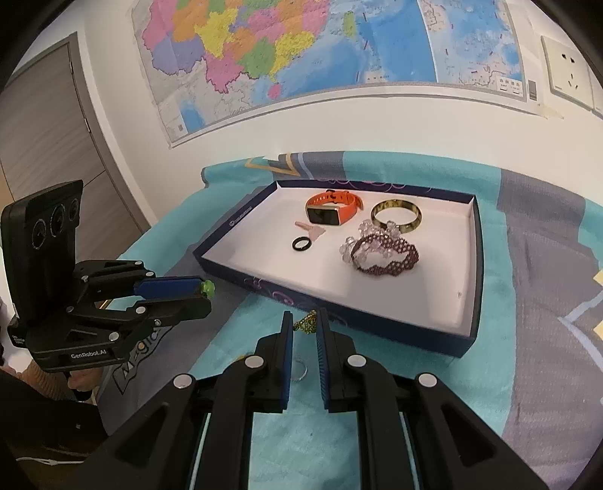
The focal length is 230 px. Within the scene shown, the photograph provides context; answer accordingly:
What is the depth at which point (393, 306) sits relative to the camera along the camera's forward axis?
6.97 inches

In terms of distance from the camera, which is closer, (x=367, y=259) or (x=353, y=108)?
(x=367, y=259)

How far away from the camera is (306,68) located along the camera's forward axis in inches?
10.96

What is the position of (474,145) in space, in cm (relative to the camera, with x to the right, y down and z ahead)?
(24.0, -16.1, 22.7)

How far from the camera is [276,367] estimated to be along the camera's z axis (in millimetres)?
80

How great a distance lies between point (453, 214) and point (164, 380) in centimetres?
36.6

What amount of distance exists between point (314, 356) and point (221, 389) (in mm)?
113

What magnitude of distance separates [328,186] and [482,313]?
0.253 m

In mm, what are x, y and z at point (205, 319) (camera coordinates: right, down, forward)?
(-102, 61, 222)

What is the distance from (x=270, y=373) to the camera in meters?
0.077

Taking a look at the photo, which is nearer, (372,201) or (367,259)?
(367,259)

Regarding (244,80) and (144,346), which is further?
(244,80)

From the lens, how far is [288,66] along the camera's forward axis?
0.947 ft

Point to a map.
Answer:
(302,57)

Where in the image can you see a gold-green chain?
(307,323)

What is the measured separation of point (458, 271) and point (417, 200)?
4.42 inches

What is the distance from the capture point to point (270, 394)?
0.068 metres

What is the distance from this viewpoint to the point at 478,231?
174mm

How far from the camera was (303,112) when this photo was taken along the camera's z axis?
0.345 metres
